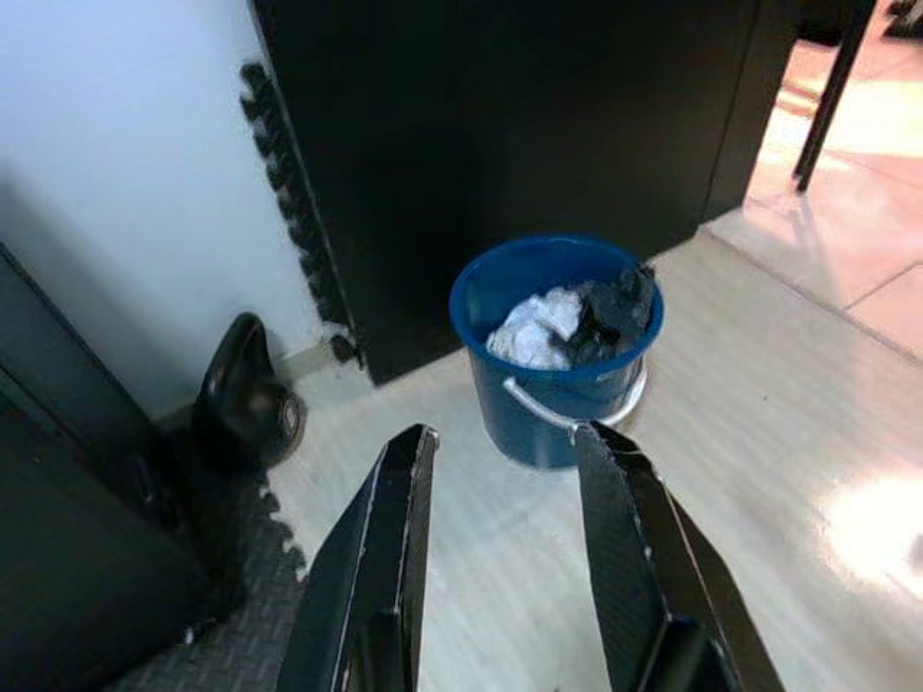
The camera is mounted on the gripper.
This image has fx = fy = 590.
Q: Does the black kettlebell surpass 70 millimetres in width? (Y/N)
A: Y
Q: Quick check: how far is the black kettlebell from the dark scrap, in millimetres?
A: About 580 millimetres
